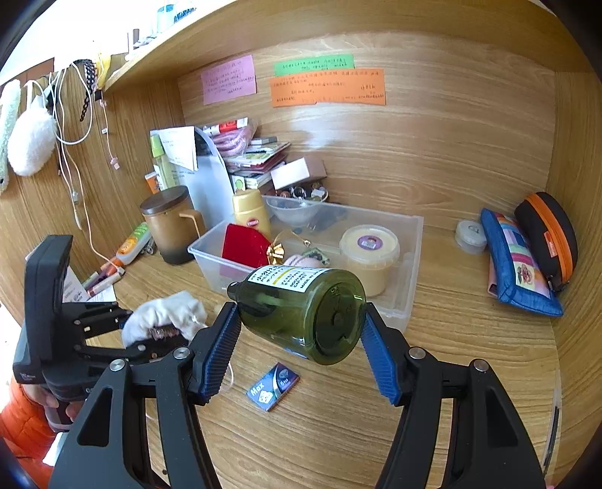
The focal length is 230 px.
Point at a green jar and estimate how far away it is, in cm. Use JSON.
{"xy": [310, 311], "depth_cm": 8.9}
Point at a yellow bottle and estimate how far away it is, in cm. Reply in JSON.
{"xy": [247, 202], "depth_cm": 30.8}
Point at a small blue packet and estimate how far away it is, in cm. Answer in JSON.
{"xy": [278, 381], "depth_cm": 19.2}
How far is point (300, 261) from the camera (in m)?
0.240
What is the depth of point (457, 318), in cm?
22.4
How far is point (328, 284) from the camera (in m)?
0.096
